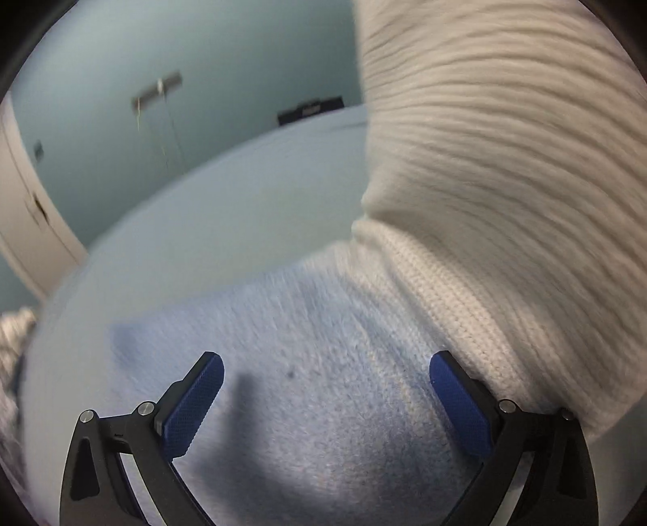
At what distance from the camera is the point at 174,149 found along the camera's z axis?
128.4 cm

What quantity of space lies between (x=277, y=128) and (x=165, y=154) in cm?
81.6

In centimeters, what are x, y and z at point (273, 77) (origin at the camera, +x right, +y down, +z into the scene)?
(-38.3, -133.9, 128.0)

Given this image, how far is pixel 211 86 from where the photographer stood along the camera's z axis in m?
1.148

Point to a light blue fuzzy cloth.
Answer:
[324,425]

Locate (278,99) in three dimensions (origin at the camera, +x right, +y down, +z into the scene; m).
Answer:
(-0.355, -1.206, 1.394)

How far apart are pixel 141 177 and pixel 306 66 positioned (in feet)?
4.612

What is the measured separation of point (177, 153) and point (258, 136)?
1.930 ft

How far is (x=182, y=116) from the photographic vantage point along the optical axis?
3.885ft

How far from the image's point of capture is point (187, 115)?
1196 mm

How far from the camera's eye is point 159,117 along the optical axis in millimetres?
1104

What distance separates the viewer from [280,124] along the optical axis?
1.477m

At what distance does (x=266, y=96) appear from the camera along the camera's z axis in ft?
4.419

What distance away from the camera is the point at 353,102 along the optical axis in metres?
1.603
